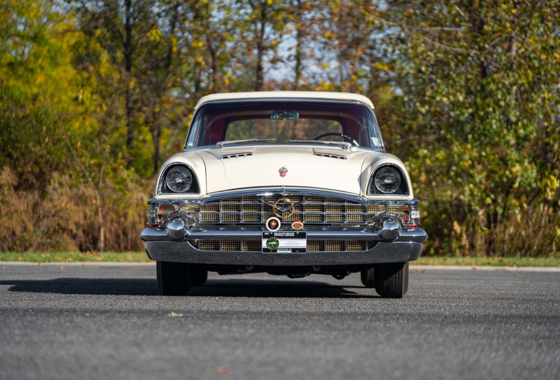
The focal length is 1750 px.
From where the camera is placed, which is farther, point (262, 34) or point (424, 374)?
point (262, 34)

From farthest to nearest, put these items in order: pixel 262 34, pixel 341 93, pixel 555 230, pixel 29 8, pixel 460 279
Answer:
pixel 29 8 > pixel 262 34 > pixel 555 230 > pixel 460 279 > pixel 341 93

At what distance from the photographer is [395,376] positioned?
305 inches

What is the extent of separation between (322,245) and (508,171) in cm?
1844

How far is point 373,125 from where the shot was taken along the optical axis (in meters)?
17.0

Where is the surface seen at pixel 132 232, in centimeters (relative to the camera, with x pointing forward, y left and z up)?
(3447, 290, -84)

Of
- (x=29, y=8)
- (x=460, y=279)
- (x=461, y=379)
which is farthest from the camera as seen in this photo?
(x=29, y=8)

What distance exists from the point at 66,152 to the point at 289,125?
11.0 meters

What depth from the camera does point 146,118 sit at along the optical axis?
45937 millimetres

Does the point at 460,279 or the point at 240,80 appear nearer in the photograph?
the point at 460,279

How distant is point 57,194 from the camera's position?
34656 mm

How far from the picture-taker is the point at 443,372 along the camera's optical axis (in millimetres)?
8000

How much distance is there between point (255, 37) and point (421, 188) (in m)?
9.93

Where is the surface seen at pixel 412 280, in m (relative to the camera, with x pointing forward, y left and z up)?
(20.81, -1.58, -1.08)

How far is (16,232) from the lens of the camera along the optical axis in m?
33.9

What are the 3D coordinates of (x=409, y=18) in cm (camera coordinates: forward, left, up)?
(3744, -277, 366)

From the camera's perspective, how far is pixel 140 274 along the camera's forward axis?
22.8m

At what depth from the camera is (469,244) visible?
33812 mm

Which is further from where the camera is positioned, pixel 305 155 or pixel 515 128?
pixel 515 128

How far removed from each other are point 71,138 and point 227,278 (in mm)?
15140

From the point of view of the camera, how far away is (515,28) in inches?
1356

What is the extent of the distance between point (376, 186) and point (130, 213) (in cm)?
2034

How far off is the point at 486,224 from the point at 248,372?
26.6 m
